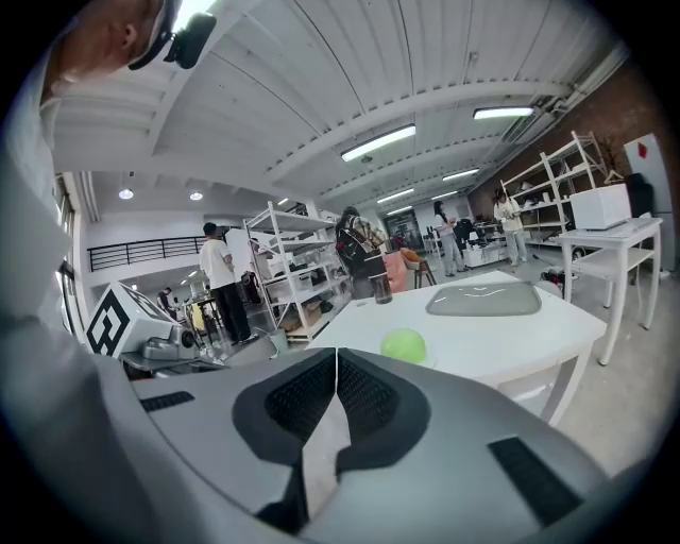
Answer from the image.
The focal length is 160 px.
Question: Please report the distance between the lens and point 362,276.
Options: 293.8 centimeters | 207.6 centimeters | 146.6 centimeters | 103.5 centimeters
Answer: 146.6 centimeters

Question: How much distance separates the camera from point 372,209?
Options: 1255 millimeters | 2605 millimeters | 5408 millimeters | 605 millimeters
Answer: 5408 millimeters

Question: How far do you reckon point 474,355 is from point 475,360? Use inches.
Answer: 0.6 inches.

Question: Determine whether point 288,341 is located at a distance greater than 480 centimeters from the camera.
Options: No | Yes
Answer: No

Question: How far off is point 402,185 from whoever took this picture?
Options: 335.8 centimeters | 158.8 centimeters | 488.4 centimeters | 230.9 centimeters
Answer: 488.4 centimeters

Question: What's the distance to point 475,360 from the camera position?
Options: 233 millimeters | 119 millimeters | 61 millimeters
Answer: 233 millimeters

